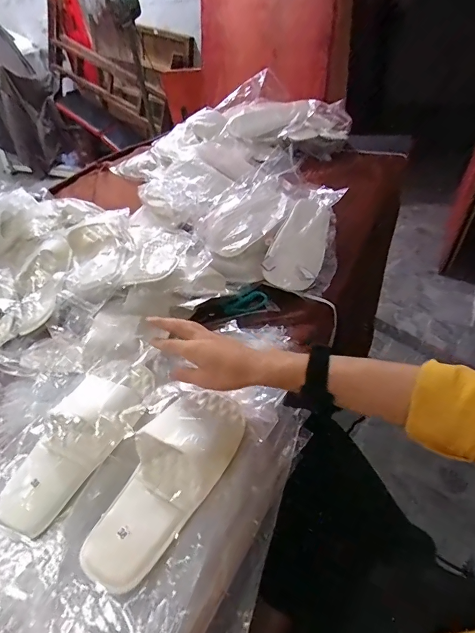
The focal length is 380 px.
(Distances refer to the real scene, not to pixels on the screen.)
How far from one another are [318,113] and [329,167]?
154 mm

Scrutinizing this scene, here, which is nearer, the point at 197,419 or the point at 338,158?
the point at 197,419

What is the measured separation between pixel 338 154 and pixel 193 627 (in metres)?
1.14

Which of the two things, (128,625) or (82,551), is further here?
(82,551)

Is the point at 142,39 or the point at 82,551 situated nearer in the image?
the point at 82,551

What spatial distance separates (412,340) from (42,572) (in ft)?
5.63

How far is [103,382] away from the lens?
489 mm

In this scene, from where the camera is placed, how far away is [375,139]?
114.0 cm

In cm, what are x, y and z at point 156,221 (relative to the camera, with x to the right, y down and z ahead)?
(-17.3, -20.1, 80.2)

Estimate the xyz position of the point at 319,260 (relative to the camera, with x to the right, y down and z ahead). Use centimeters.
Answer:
(15.2, -10.3, 69.5)

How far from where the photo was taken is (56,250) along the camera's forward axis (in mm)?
650

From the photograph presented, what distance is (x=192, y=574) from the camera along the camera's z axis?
35.7 centimetres

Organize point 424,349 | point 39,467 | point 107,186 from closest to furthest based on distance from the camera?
point 39,467 < point 107,186 < point 424,349

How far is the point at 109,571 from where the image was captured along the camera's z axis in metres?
0.35

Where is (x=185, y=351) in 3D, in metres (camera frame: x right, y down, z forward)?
(-0.063, 0.042, 0.452)

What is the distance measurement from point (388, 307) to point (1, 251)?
1554 mm

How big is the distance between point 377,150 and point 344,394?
3.222 ft

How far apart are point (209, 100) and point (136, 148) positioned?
4.644 feet

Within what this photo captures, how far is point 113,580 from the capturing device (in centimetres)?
34.7

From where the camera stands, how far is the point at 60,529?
39.2cm

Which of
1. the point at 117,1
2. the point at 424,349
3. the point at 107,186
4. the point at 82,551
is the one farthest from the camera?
the point at 117,1

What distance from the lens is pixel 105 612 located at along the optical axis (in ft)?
1.07

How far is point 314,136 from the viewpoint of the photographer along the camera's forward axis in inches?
43.57
